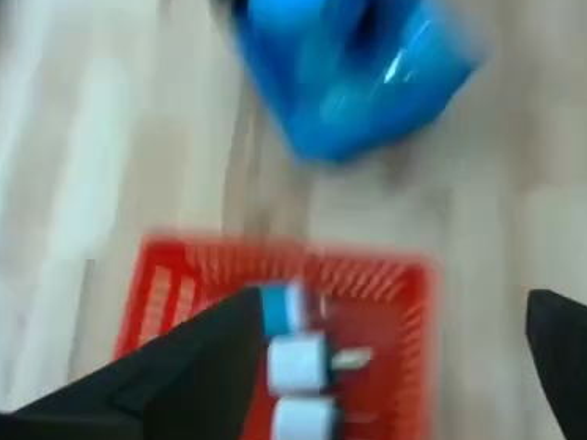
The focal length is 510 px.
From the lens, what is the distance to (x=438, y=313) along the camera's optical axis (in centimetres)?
28.5

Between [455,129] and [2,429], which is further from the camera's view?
[455,129]

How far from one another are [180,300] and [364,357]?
0.117 metres

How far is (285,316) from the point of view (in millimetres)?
270

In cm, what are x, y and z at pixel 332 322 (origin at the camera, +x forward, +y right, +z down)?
(29.6, 2.4, 6.0)

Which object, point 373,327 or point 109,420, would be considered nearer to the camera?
point 109,420

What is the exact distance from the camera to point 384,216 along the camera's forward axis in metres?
0.315

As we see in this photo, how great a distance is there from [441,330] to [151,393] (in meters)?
0.244

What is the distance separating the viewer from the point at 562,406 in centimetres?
8.7

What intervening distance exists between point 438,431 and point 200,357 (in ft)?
0.754

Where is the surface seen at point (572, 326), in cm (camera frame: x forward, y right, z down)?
(8.3, 4.8, 1.8)

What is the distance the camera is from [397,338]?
286mm

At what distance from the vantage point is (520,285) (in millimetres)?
280

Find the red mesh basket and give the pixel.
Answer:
(169, 293)

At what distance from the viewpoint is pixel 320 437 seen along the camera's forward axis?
249 millimetres

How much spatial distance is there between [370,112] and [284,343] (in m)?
0.136

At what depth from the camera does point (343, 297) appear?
299 mm
